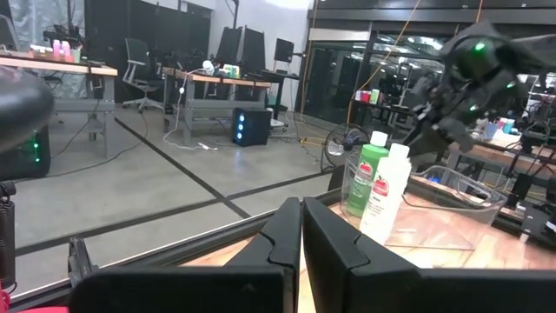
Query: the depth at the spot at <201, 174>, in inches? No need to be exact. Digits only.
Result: 107
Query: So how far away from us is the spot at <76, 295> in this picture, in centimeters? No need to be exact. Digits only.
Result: 3
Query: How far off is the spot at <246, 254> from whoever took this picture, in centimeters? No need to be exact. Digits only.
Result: 6
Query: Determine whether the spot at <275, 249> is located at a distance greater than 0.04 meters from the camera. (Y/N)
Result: Y
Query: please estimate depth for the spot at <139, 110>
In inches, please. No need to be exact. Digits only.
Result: 178
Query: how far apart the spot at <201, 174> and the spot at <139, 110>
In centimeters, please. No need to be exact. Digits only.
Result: 253
